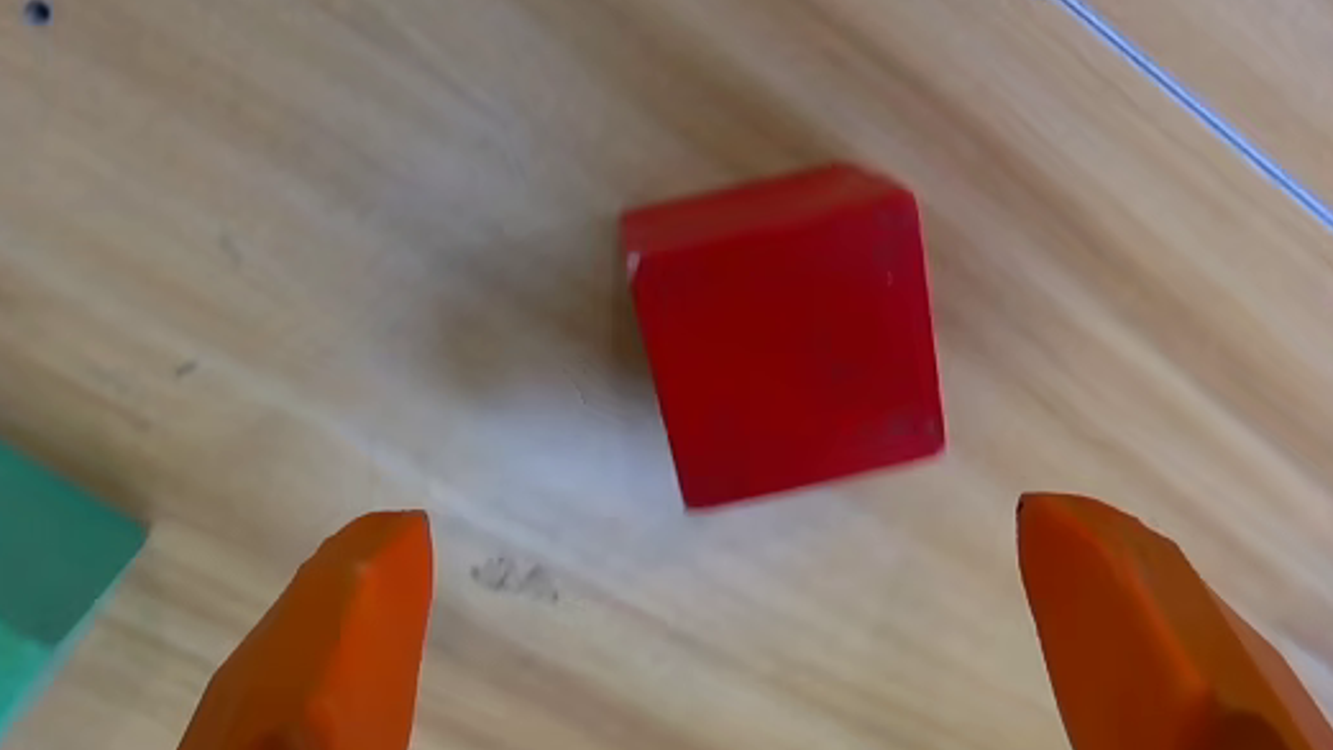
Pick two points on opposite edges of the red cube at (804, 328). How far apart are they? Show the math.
Real size ≈ 4.0 cm
Endpoints: (650, 363), (927, 301)
Apparent size = √((927 - 650)² + (363 - 301)²) = 284 px
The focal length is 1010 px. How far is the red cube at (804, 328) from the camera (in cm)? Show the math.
Distance from the camera = focal length · real size / apparent size = 1010 · 4.0 / 284 = 14.2 cm
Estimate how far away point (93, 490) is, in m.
0.186
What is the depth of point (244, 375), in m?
0.179
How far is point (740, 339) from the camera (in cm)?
14.1
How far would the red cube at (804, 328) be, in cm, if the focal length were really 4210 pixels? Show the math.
Distance from the camera = focal length · real size / apparent size = 4210 · 4.0 / 284 = 59.3 cm
